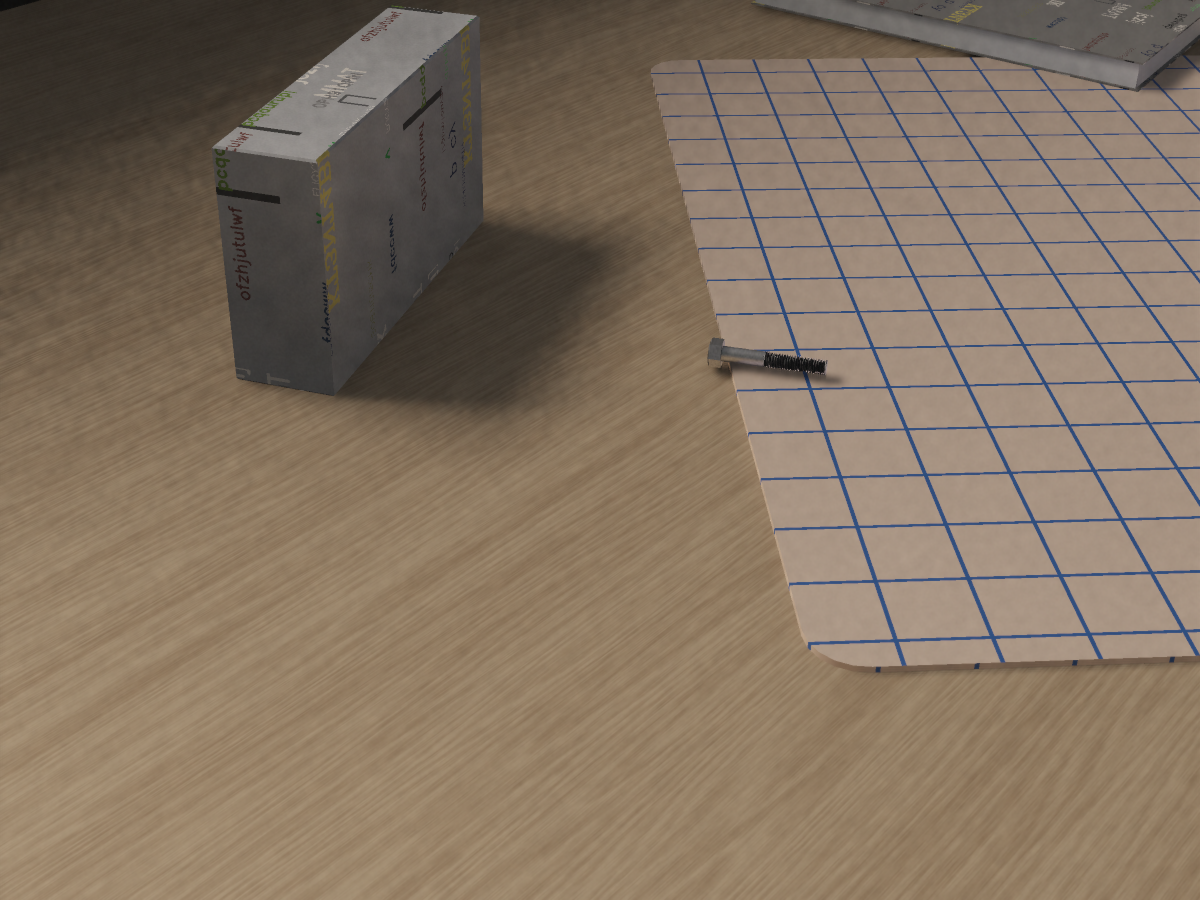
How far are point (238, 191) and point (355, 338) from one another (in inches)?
2.84

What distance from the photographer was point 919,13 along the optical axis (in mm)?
944

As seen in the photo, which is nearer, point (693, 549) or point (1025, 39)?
point (693, 549)

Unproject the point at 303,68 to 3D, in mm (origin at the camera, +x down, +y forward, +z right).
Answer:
(-196, 907, -153)

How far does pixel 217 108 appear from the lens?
33.85 inches

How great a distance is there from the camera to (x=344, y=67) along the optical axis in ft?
2.152

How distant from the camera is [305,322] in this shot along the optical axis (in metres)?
0.618

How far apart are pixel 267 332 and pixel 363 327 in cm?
3.8

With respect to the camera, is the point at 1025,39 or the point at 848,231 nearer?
the point at 848,231

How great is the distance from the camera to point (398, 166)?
652 mm

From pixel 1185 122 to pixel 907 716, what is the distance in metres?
0.480

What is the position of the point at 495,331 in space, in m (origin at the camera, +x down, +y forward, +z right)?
(-0.045, 0.675, -0.040)

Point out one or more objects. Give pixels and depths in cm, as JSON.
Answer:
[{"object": "bolt", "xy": [761, 358], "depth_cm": 64.4}]

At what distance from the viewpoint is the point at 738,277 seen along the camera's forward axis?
0.712 metres

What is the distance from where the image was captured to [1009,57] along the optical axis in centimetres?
92.6

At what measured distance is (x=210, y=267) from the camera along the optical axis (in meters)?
0.716

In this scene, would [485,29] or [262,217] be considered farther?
[485,29]

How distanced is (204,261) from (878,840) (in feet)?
1.304
